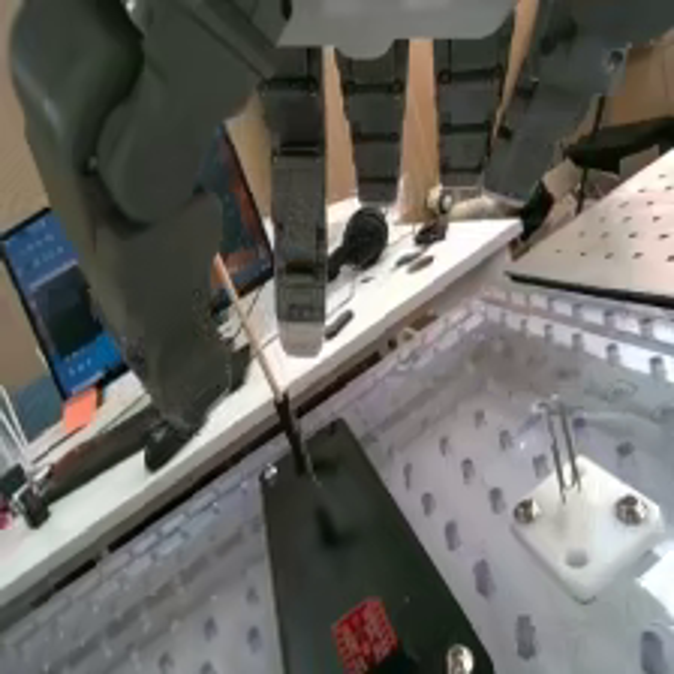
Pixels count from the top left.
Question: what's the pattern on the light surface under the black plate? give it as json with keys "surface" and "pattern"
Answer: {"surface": "light grey", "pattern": "rows of small holes"}

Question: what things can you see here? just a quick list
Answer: robot hand, thin rod, black plate, white block, screens, white desk

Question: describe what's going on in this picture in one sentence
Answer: a dark robotic hand hangs over a work area beside a cluttered white desk, with a thin rod near its thumb.

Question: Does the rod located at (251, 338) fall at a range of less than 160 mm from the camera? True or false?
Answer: False

